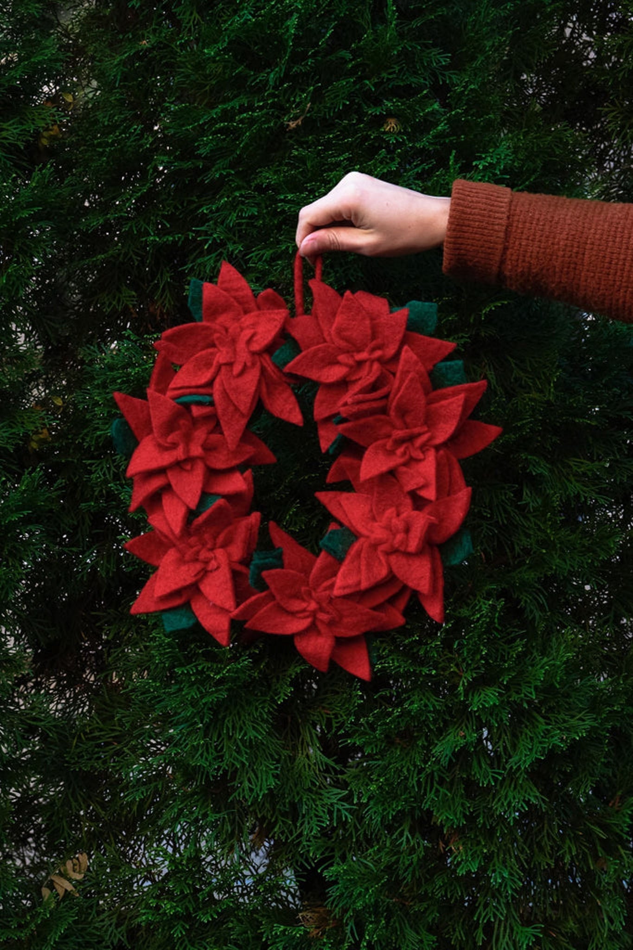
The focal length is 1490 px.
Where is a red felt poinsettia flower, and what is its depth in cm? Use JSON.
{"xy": [233, 354], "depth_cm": 117.1}
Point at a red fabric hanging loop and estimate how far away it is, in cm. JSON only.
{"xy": [301, 281], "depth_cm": 119.7}
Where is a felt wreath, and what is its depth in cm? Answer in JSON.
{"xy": [352, 425], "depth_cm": 115.4}
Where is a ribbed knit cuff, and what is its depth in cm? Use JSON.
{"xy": [476, 231], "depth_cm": 114.9}
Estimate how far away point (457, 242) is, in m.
1.15
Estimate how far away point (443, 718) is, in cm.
121.8
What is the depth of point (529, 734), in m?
1.19
